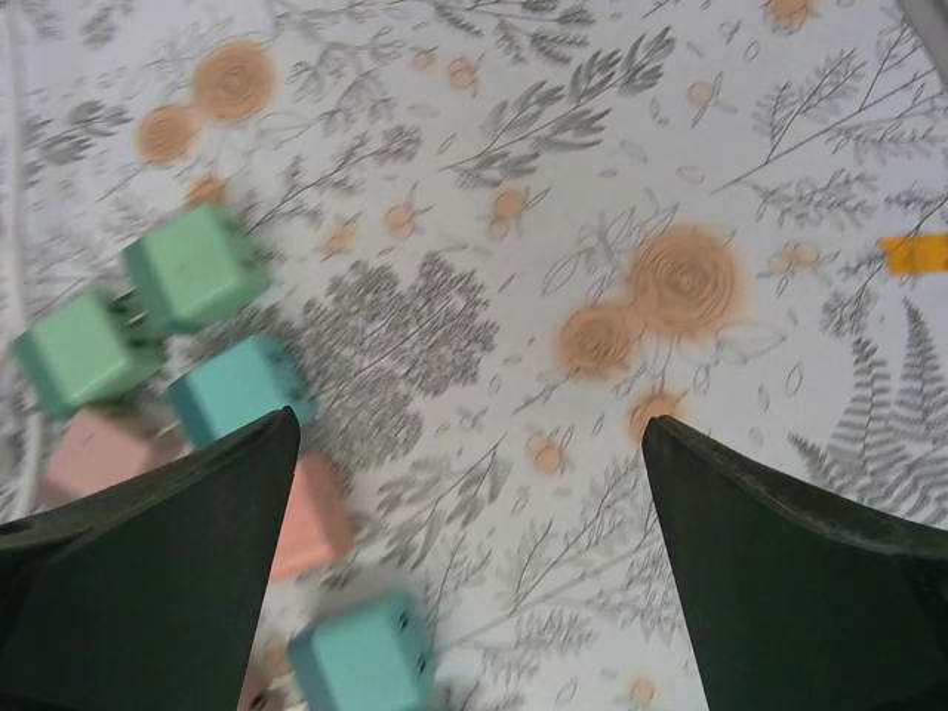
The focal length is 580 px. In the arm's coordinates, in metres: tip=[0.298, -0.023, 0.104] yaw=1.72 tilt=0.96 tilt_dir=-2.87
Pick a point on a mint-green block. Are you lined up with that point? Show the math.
Mint-green block: pixel (196, 270)
Where the gripper would land if lowered straight down: (513, 417)
Error right in the image: about -0.126 m
Error up in the image: about 0.059 m
Image right, in the arm's axes = (cos(yaw), sin(yaw)) = (cos(1.72), sin(1.72)) = (-0.149, 0.989)
Image up, in the arm's axes = (-sin(yaw), cos(yaw)) = (-0.989, -0.149)
Move = error right * image right + error up * image up = -0.126 * (-0.149, 0.989) + 0.059 * (-0.989, -0.149) = (-0.040, -0.133) m
New position = tip + move = (0.298, -0.023) + (-0.040, -0.133) = (0.258, -0.156) m
Distance to move = sqrt((-0.040)^2 + (-0.133)^2) = 0.139 m
Lined up (within 0.02 m)? 0.139 >= 0.02, so no
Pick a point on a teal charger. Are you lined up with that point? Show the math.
Teal charger: pixel (252, 381)
Where the gripper would land if lowered straight down: (513, 417)
Error right in the image: about -0.100 m
Error up in the image: about 0.014 m
Image right, in the arm's axes = (cos(yaw), sin(yaw)) = (cos(1.72), sin(1.72)) = (-0.149, 0.989)
Image up, in the arm's axes = (-sin(yaw), cos(yaw)) = (-0.989, -0.149)
Move = error right * image right + error up * image up = -0.100 * (-0.149, 0.989) + 0.014 * (-0.989, -0.149) = (0.001, -0.101) m
New position = tip + move = (0.298, -0.023) + (0.001, -0.101) = (0.299, -0.124) m
Distance to move = sqrt(0.001^2 + (-0.101)^2) = 0.101 m
Lined up (within 0.02 m)? 0.101 >= 0.02, so no
